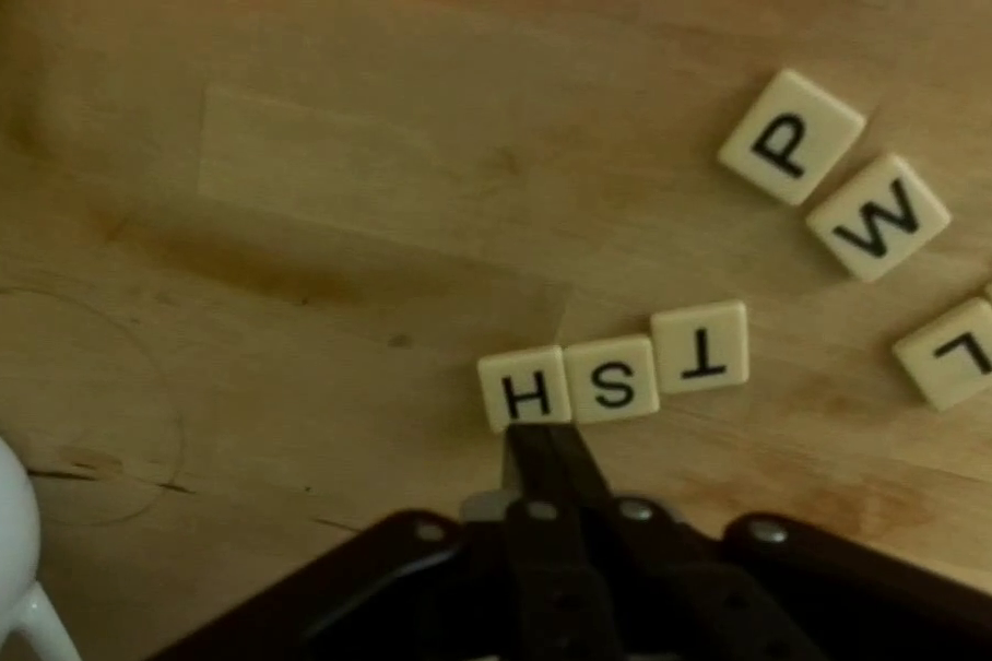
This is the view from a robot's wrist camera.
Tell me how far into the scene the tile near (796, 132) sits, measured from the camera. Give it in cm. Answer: 14.7
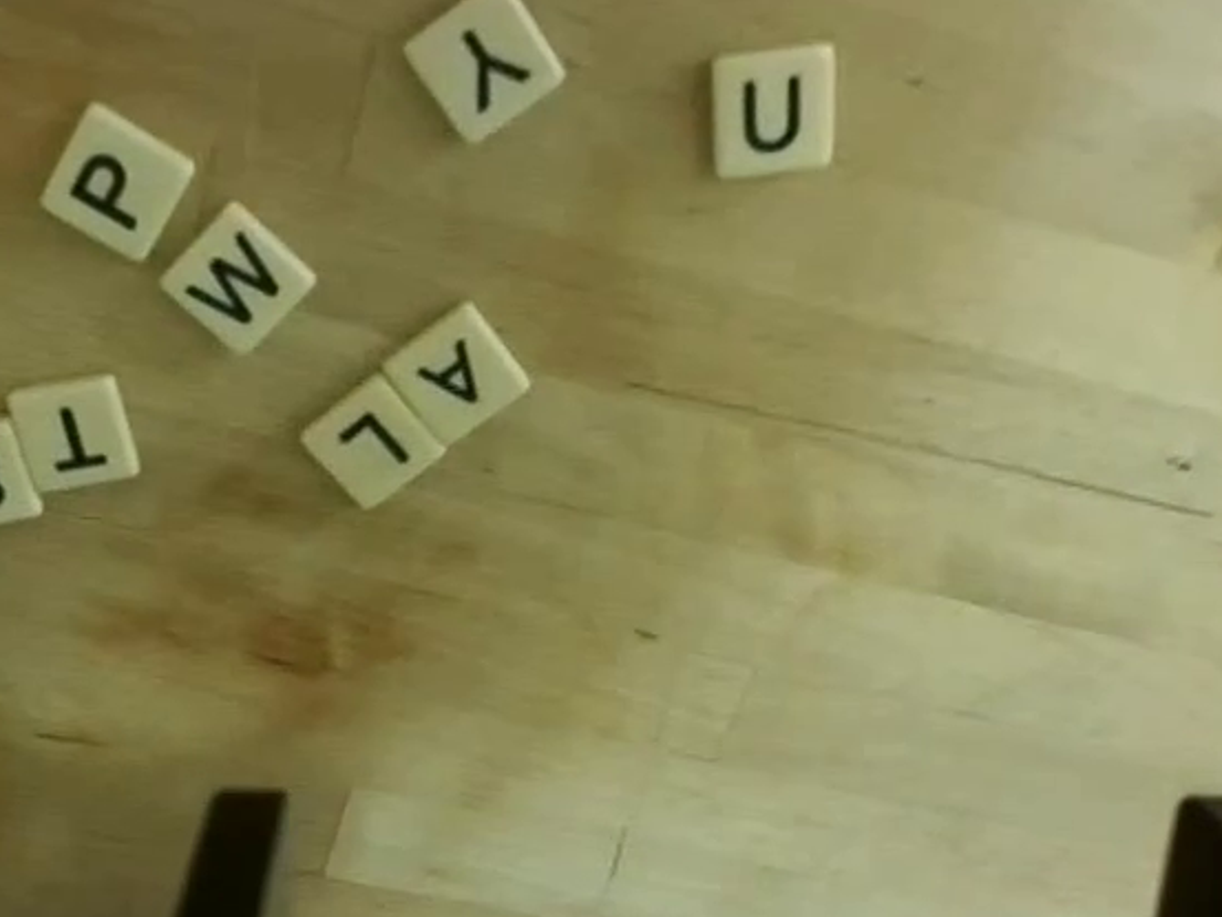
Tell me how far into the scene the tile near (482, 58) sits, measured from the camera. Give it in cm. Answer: 25.0
